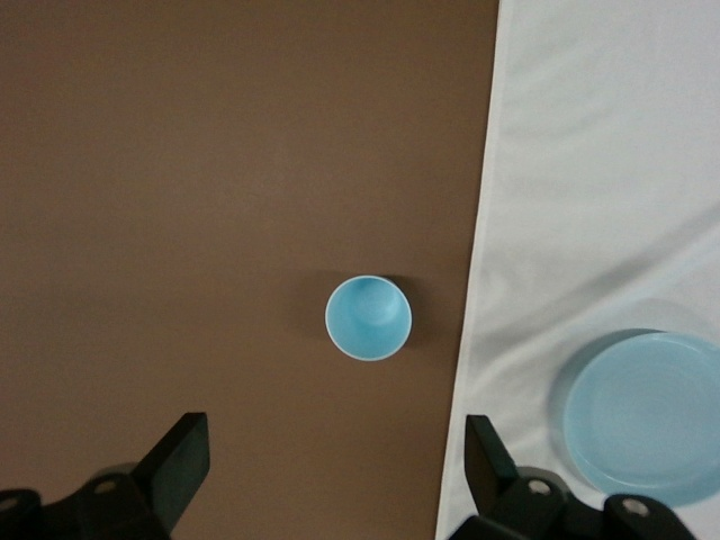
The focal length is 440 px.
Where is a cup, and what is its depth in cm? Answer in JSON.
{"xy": [368, 315], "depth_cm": 45.3}
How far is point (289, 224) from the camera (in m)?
0.462
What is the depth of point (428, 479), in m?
0.479
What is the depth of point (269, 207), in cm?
46.2
